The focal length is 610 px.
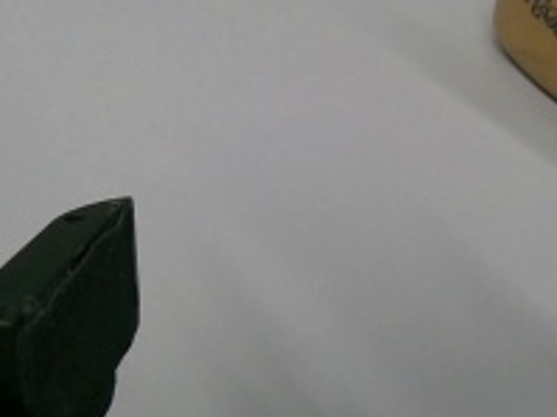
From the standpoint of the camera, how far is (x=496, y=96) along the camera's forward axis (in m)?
0.231

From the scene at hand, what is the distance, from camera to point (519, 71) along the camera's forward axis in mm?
240

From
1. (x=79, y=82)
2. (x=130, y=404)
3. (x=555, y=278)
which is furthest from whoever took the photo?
(x=79, y=82)

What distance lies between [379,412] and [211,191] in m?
0.089

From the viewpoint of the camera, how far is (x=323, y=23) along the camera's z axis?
0.262 metres

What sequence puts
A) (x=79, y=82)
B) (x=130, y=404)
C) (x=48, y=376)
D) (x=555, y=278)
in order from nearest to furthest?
(x=48, y=376), (x=130, y=404), (x=555, y=278), (x=79, y=82)

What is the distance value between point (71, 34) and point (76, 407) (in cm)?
21.8

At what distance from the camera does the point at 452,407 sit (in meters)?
0.155

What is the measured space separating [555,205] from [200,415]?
12.9cm

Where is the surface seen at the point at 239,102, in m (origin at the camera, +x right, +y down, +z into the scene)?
(-0.015, -0.040, 0.230)

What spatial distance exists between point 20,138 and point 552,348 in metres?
0.188

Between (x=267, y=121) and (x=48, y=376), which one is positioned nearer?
(x=48, y=376)

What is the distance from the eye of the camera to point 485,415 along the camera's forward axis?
0.154m

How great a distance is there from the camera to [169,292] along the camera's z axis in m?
0.179

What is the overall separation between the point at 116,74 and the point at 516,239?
163 millimetres

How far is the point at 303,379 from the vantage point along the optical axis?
0.161 meters

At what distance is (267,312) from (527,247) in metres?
0.083

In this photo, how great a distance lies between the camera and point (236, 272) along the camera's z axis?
0.599 ft

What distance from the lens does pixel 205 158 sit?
213mm

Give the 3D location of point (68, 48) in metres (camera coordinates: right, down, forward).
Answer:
(-0.088, -0.067, 0.255)

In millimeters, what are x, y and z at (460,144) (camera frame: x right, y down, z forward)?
(65, -23, 215)

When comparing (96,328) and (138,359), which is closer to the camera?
(96,328)

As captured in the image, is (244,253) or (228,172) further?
(228,172)
